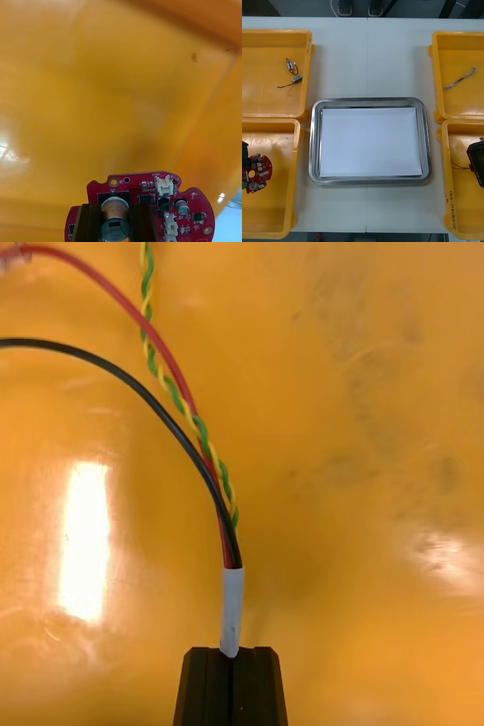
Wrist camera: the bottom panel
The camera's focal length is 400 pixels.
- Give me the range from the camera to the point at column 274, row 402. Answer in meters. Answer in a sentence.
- The point at column 274, row 402 appears at a camera distance of 0.102 m.
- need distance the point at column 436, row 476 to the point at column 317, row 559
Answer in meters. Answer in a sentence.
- A straight line from the point at column 436, row 476 to the point at column 317, row 559 would be 0.040 m long.
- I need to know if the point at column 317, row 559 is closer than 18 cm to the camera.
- yes
